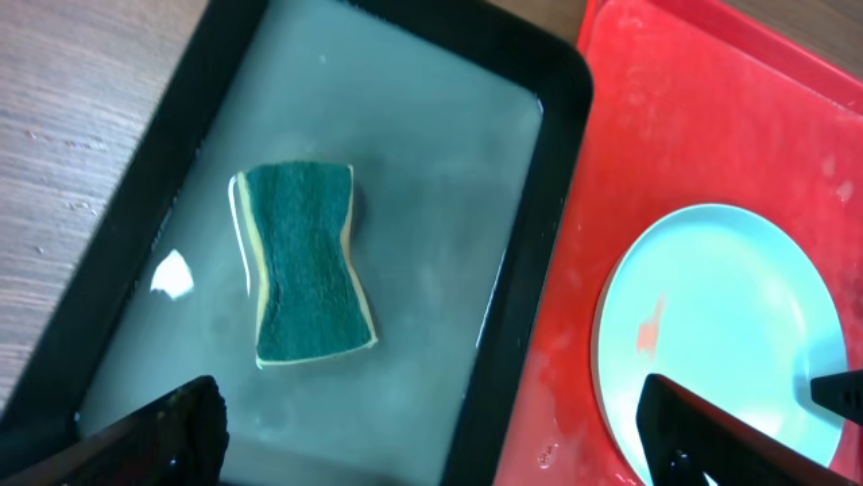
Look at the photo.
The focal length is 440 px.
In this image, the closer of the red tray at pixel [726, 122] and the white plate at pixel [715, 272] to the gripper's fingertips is the white plate.
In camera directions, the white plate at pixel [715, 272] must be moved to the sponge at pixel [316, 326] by 238 mm to the left, 17 mm down and 97 mm back.
